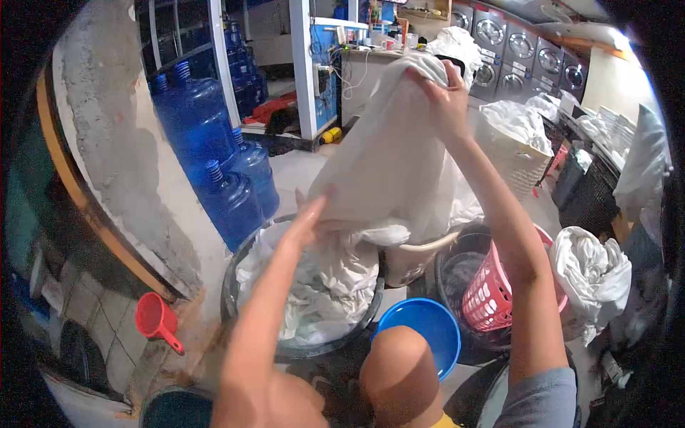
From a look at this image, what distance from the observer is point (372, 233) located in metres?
0.492

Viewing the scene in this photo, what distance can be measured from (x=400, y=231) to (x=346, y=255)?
0.157 metres

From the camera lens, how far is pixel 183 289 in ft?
1.833

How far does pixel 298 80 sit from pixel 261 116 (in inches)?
29.59

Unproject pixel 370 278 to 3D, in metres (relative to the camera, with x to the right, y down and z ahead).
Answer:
(0.083, 0.168, 0.644)

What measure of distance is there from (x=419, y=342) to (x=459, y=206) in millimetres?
358

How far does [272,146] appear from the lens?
1.541m

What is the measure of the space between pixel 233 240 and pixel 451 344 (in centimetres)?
85.7

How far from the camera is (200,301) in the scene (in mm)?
631

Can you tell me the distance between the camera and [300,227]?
1.246 feet

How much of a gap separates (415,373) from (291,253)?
28.9 cm

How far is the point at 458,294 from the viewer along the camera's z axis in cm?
81.8

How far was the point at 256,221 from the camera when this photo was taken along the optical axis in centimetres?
84.9

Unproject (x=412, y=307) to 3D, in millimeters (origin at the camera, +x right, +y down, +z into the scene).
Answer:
(201, 243, 575)

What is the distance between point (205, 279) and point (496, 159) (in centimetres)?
117.4

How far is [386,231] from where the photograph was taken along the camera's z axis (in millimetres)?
486

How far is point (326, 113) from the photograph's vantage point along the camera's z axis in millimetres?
1470

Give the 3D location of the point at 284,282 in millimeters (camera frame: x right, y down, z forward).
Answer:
(-95, 97, 338)
